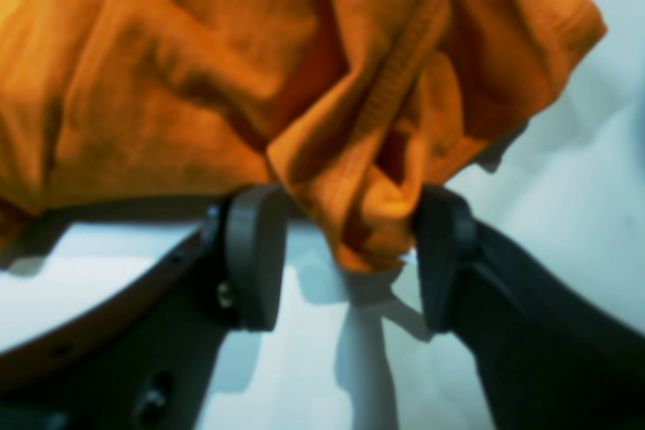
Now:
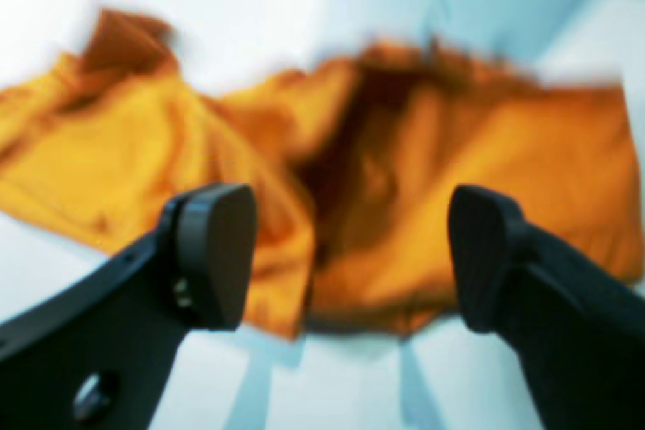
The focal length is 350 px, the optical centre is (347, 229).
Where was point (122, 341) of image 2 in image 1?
on the gripper
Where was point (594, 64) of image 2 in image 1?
out of view
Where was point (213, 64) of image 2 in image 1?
out of view
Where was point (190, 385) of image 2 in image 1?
hidden
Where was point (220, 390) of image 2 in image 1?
hidden
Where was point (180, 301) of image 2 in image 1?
on the gripper
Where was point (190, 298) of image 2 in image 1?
on the gripper
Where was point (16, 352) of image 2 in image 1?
on the gripper
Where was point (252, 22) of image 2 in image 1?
out of view
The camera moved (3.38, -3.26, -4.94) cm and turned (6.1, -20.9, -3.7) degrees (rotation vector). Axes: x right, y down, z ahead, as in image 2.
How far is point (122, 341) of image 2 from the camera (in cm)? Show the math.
Same point in image 1: it moves with the camera, so can't triangulate
Depth ≈ 6.3 cm
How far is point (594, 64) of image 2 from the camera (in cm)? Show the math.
Same point in image 1: out of view, so can't triangulate
Depth ≈ 20.8 cm
